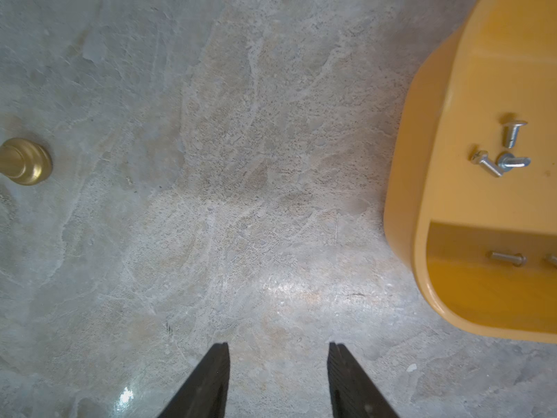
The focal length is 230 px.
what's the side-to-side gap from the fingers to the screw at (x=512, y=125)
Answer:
Right 15.1 centimeters
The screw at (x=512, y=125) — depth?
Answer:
15.2 centimeters
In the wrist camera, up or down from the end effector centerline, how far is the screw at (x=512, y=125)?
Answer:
Up 7.0 centimeters
